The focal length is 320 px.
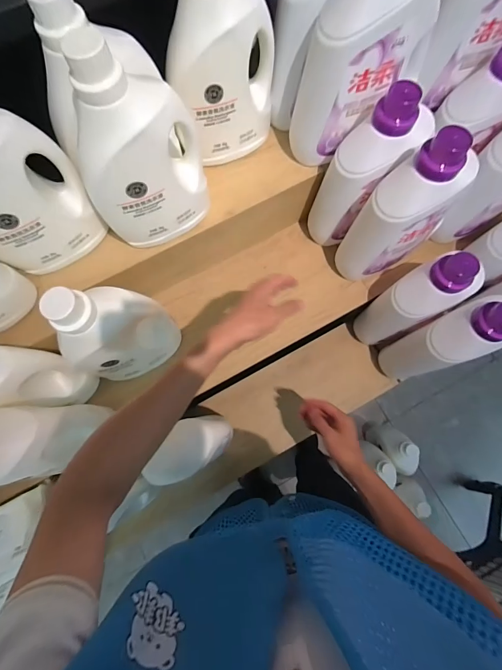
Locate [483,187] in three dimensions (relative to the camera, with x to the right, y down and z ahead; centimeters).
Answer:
(44.4, -28.4, 62.9)

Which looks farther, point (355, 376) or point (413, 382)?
point (413, 382)

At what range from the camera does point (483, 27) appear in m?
0.526

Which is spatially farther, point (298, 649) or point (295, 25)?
point (295, 25)

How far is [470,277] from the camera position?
56.6 cm

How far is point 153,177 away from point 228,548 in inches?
19.36

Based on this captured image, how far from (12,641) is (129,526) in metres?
0.611

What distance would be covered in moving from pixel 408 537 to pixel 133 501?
1.622ft

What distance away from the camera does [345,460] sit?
0.556 metres

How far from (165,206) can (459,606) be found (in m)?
0.582

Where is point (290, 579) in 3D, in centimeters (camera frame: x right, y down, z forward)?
(3.5, 22.2, 30.1)

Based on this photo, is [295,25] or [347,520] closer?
[347,520]

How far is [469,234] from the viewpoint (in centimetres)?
75.6

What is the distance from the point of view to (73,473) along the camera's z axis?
12.68 inches

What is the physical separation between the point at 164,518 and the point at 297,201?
0.828 metres

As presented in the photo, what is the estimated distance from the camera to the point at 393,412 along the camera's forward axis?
1522 millimetres

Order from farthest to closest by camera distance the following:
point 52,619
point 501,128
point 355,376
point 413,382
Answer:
point 413,382
point 355,376
point 501,128
point 52,619

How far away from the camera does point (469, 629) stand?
9.12 inches

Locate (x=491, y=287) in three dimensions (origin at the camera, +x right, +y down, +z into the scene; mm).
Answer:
(546, -110, 754)

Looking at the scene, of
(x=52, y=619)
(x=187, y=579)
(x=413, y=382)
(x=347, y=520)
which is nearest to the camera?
(x=52, y=619)

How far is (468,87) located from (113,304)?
0.723 m

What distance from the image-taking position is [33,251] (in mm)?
536

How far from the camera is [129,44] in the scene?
447 millimetres
